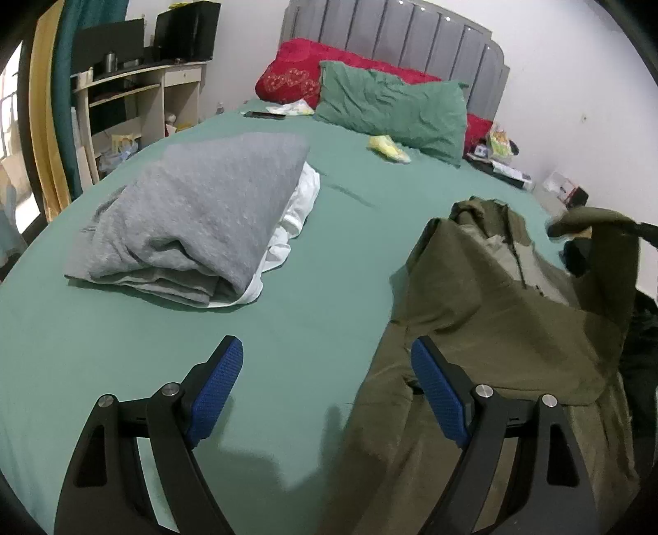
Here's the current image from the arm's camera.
1. Need to know the nearer one: the bed near (x=123, y=350) or the point at (x=481, y=112).
bed near (x=123, y=350)
2. Checking: how far is the point at (x=353, y=110) from my camera right now? Answer in m. Digits only.
0.835
3. How far into the scene is the point at (x=477, y=227), counting from the camera? Answer in m. Digits only.
0.357
